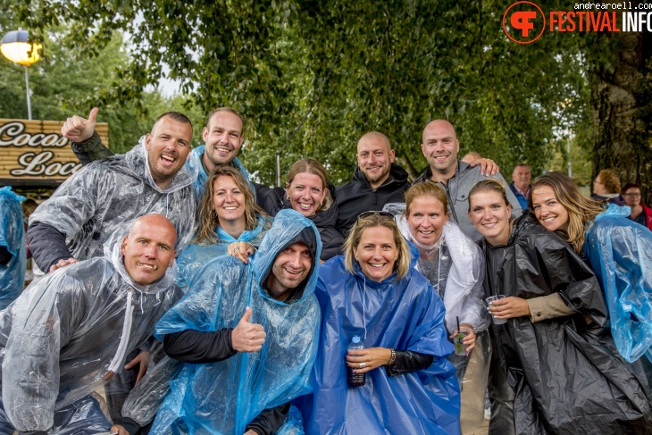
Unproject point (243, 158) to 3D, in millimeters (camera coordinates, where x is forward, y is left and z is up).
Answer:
(12962, 1892, 1350)

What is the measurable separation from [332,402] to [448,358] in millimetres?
839

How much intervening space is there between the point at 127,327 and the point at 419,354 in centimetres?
133

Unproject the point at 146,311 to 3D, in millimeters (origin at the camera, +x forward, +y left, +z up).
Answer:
(2426, 773, -403)

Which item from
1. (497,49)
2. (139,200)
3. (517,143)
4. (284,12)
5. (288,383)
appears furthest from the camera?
(517,143)

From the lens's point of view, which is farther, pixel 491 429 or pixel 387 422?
pixel 491 429

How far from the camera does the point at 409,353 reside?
8.73 feet

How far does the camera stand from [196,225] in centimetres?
302

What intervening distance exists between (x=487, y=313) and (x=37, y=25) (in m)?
5.11

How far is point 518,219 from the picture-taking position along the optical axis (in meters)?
3.02

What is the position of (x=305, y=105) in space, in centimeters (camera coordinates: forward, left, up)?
(776, 28, 153)

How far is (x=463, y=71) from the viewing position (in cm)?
562

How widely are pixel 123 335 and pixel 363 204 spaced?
1845 mm

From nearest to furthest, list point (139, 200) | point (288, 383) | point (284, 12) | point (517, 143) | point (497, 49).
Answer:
1. point (288, 383)
2. point (139, 200)
3. point (284, 12)
4. point (497, 49)
5. point (517, 143)

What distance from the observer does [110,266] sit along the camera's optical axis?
2377mm

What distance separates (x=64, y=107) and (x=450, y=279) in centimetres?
556

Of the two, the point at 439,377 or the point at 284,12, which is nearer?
the point at 439,377

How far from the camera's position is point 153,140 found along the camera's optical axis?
2956mm

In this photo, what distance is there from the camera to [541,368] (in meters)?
2.80

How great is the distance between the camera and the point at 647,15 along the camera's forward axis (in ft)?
17.5

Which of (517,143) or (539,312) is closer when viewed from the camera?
(539,312)

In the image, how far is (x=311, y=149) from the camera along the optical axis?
8522 mm

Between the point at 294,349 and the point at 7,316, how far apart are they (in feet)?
3.94
